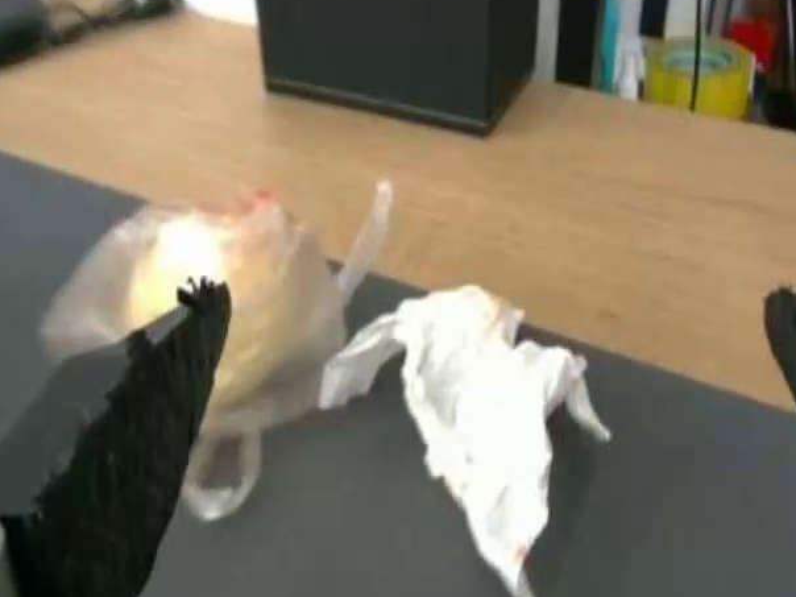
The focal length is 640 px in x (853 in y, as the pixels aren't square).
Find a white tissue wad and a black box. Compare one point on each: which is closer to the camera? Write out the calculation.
White tissue wad: pixel (483, 390), depth ≈ 24.0 cm
Black box: pixel (390, 12), depth ≈ 46.3 cm
Comparison: 24.0 < 46.3
Closer to the camera: white tissue wad
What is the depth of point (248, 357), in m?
0.246
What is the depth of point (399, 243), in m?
0.375
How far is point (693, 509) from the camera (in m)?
0.241
